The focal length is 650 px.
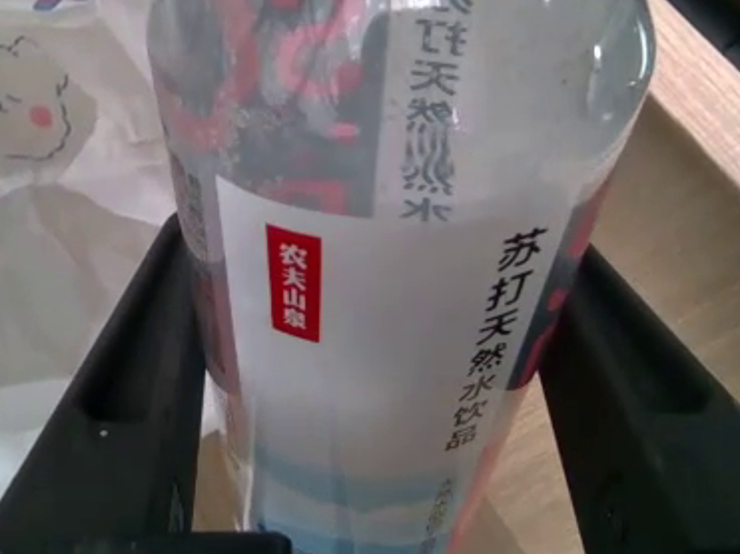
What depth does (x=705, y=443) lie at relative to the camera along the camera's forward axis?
0.256 ft

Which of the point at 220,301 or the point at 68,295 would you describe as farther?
the point at 68,295

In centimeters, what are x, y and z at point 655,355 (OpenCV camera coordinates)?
(3.7, 1.0, 8.9)

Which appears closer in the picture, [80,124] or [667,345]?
[667,345]

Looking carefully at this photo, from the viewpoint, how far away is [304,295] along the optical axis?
0.08 meters

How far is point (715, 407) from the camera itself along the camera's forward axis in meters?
0.08

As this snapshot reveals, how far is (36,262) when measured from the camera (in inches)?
10.29

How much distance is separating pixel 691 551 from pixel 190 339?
6.4 centimetres

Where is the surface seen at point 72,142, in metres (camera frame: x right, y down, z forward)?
(-0.150, -0.068, 0.311)

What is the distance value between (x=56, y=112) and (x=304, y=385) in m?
0.28

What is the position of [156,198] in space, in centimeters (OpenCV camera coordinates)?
(-11.1, -4.1, 32.5)

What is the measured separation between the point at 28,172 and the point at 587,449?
278 mm

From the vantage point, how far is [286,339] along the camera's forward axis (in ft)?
0.27

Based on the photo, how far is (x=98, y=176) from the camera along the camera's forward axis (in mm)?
315

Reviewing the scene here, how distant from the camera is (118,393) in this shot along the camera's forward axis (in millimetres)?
79

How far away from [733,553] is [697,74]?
21.7 cm

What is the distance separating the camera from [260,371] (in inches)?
3.52

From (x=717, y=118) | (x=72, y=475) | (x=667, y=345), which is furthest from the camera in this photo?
(x=717, y=118)

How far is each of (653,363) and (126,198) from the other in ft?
0.93

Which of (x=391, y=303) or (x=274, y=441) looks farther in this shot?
(x=274, y=441)

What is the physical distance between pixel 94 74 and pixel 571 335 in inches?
11.19

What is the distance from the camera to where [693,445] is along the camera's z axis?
78 millimetres

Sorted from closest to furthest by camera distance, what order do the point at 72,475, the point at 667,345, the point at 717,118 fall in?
the point at 72,475 < the point at 667,345 < the point at 717,118
